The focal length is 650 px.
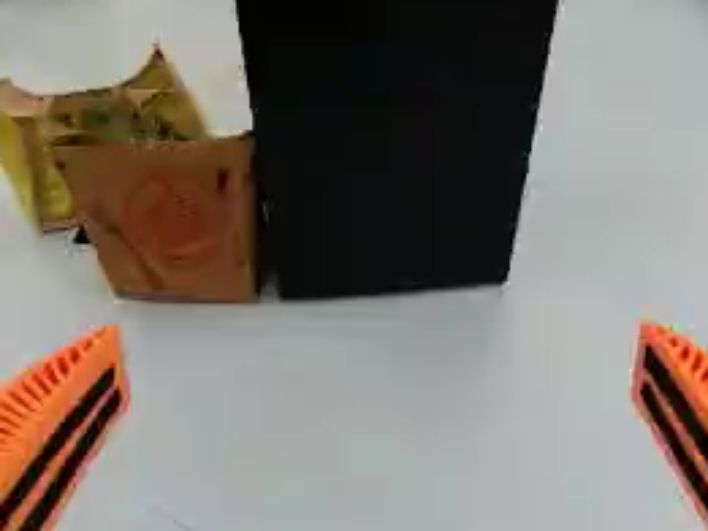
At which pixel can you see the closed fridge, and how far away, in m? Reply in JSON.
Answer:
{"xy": [386, 82], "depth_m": 0.924}

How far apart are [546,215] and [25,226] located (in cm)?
113.2

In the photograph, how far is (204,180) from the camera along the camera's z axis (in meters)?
1.157

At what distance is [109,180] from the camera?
1141 millimetres

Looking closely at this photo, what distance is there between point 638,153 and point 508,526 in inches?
39.03

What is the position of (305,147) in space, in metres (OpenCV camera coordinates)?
(-0.075, -0.187, 1.000)

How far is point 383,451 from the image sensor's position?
1.027m

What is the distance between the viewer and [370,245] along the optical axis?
115.3cm

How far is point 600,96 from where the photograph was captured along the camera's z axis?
171.3cm

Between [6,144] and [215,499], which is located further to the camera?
[6,144]

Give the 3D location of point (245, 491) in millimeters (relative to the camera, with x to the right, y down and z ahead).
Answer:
(-158, 329, 992)

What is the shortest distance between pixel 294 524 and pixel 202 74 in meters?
1.351

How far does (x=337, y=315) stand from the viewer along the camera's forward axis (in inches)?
47.87

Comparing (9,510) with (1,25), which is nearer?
(9,510)

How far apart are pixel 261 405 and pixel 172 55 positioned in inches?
51.17

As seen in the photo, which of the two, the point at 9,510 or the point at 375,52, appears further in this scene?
the point at 375,52

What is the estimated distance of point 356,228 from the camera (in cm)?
112.4

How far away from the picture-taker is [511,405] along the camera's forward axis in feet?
3.524
